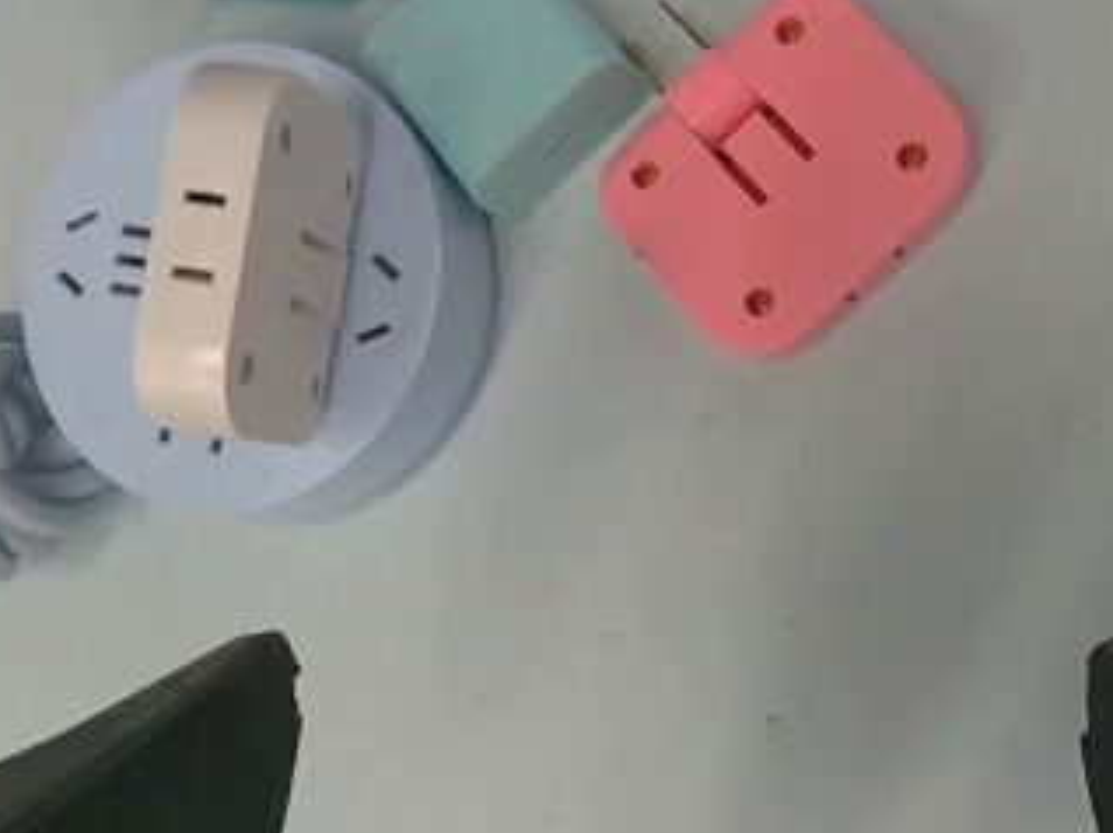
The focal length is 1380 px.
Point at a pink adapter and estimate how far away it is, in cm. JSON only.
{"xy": [803, 155], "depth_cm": 26.7}
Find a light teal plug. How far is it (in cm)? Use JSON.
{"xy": [516, 85], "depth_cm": 27.1}
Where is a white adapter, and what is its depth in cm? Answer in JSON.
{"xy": [250, 225], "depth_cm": 22.4}
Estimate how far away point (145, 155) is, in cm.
29.2
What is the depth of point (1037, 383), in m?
0.266
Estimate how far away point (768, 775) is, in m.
0.280
